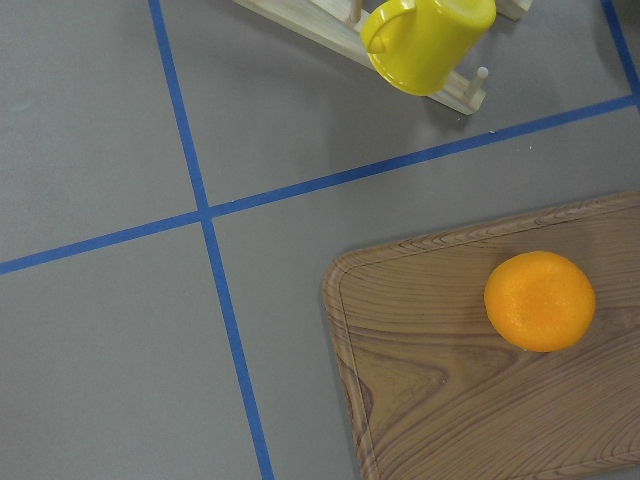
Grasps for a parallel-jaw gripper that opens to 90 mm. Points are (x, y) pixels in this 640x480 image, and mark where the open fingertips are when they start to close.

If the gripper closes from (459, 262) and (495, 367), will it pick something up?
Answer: No

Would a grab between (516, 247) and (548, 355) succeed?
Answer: Yes

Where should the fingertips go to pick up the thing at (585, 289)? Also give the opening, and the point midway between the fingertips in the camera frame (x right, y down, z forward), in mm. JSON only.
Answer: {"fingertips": [[529, 357], [531, 244]], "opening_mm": 90, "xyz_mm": [169, 47, 372]}

